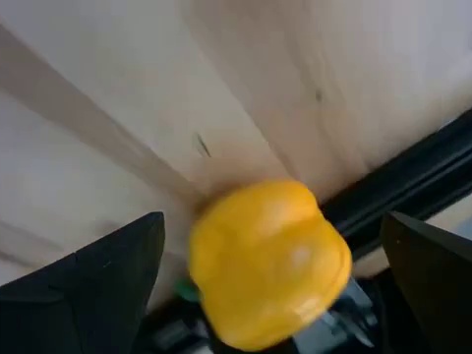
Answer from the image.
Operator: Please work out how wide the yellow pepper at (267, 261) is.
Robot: ~7.5 cm.
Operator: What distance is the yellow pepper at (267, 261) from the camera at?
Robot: ~14.8 cm.
